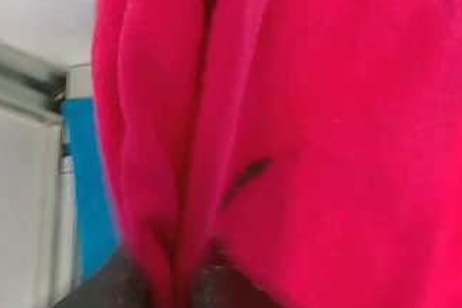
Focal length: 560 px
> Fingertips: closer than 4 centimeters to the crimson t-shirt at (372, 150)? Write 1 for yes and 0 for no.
0
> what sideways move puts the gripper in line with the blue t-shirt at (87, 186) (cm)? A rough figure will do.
left by 4 centimeters
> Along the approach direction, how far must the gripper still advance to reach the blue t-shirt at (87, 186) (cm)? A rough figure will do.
10 centimeters
